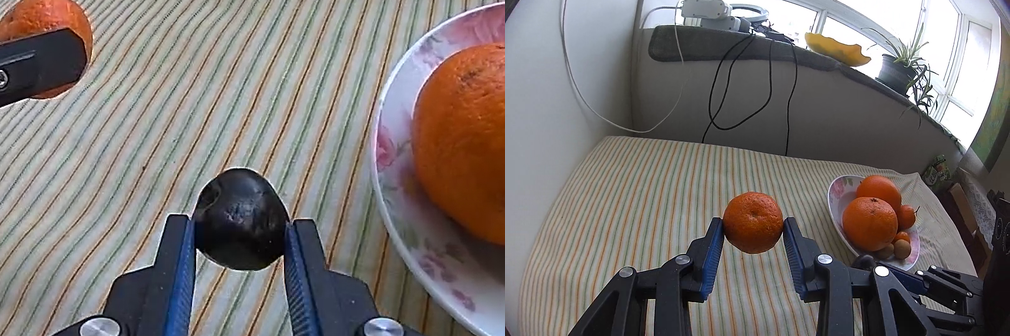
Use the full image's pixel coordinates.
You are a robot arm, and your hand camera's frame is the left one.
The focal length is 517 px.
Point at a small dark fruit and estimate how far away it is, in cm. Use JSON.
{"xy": [241, 216], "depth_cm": 11.5}
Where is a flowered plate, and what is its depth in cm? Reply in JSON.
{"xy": [472, 311], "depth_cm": 12.0}
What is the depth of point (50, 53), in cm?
15.0
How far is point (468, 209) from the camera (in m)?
0.132
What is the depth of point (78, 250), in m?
0.201
